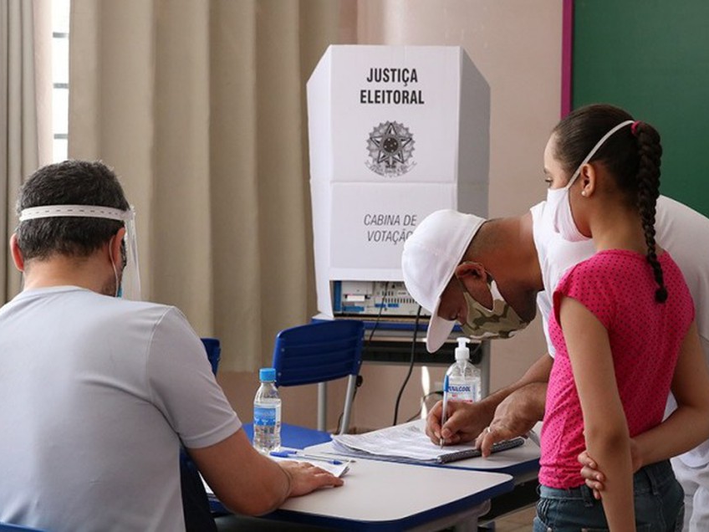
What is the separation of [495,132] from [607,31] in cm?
115

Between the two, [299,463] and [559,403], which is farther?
[299,463]

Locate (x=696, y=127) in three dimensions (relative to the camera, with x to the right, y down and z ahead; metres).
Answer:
(1.32, -0.54, 7.98)

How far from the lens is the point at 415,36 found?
9854 mm

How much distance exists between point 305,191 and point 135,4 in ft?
5.85

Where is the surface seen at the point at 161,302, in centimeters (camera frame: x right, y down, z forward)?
(-80, 15, 858)

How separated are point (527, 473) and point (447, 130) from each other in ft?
10.2

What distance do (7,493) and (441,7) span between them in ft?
21.9

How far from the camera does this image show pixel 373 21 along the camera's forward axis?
10299 mm

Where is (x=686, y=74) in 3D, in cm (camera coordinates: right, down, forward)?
(129, -75, 803)

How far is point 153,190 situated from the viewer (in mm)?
8345

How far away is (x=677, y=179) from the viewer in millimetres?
8044

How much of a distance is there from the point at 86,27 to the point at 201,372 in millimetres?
4718

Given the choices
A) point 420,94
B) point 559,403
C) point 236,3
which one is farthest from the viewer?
point 236,3

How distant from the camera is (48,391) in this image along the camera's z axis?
3.23 m

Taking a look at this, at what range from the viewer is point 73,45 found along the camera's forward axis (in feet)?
25.8

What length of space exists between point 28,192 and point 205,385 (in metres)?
0.50

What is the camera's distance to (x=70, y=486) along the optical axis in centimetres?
321

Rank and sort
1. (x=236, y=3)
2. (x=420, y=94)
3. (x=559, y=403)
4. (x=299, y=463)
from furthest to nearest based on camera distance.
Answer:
(x=236, y=3), (x=420, y=94), (x=299, y=463), (x=559, y=403)

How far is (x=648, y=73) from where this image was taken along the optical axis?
8.22 m

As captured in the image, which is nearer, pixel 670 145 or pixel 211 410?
pixel 211 410

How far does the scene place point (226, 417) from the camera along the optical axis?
11.3 feet

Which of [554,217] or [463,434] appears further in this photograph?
[463,434]
